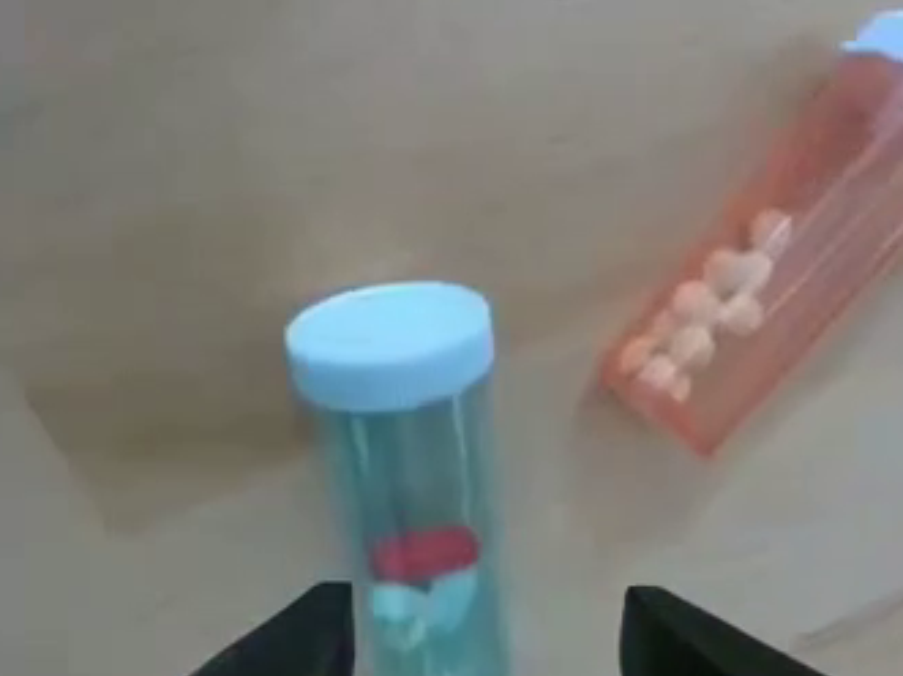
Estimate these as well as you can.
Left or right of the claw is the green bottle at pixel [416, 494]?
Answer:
Left.
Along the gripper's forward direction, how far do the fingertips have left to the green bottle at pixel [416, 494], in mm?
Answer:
35 mm.
